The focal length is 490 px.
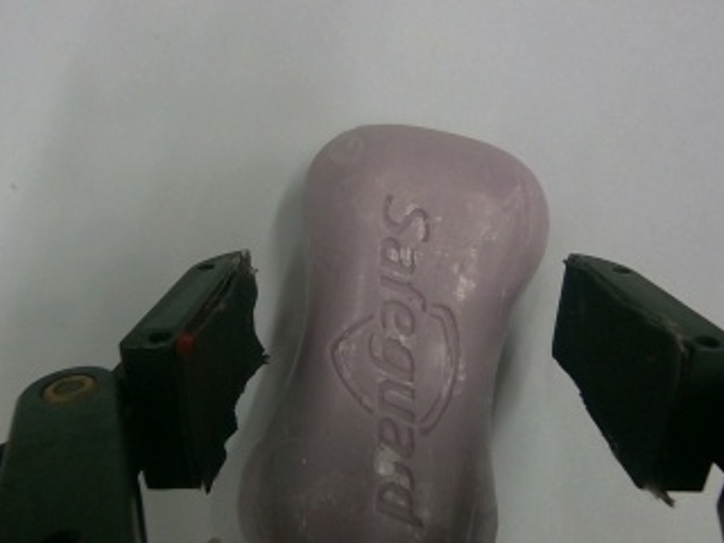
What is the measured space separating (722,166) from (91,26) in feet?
0.54

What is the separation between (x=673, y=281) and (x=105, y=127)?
147 millimetres

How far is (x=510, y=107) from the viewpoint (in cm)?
12.2

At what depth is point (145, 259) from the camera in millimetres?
121

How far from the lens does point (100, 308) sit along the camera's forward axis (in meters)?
0.12

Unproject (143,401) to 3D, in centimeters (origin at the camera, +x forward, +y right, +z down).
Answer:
(6.8, -3.0, 1.8)

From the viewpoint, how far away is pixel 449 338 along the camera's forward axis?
0.09 metres

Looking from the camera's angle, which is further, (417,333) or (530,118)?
(530,118)

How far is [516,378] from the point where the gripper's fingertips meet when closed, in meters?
0.03

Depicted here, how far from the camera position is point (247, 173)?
12.3 cm

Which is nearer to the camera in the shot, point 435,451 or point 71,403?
point 71,403

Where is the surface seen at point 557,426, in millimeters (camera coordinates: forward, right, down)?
(116, 46, 37)

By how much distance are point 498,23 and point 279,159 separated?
0.07m

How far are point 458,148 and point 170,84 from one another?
7.7cm

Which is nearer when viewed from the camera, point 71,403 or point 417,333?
point 71,403

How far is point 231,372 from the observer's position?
83 mm

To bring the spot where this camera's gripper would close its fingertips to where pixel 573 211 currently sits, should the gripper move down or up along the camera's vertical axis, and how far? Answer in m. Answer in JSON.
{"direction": "up", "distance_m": 0.021}

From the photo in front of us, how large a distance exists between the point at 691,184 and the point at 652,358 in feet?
0.23

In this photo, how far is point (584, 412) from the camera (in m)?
0.12

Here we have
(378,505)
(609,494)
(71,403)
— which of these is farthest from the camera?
(609,494)

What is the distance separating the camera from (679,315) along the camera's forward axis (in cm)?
7.2

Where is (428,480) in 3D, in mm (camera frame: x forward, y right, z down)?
(87, 12, 37)

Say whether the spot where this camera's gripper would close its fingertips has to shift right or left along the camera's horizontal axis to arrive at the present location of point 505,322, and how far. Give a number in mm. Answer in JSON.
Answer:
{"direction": "right", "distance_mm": 18}

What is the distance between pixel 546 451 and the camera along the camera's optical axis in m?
0.12

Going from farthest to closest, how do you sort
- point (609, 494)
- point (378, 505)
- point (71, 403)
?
point (609, 494) > point (378, 505) > point (71, 403)

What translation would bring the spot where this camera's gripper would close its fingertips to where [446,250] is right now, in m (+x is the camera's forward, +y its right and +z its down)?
(-0.022, 0.005, -0.010)
